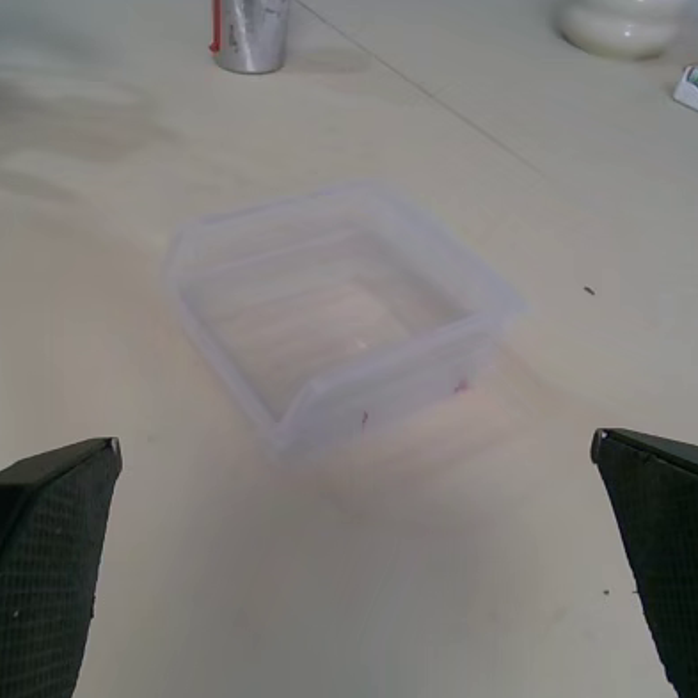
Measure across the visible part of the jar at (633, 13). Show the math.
True size ≈ 9.5 cm
Edges: (560, 13), (682, 13)
Size in pixels = 682 - 560 = 122 px
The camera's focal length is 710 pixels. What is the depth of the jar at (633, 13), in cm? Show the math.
Distance = focal length × true size / size in pixels = 710 × 9.5 / 122 = 55.3 cm
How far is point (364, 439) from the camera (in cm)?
26.3
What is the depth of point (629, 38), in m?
0.56
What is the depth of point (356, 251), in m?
0.35
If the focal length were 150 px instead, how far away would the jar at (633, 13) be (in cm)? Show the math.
Distance = focal length × true size / size in pixels = 150 × 9.5 / 122 = 11.7 cm
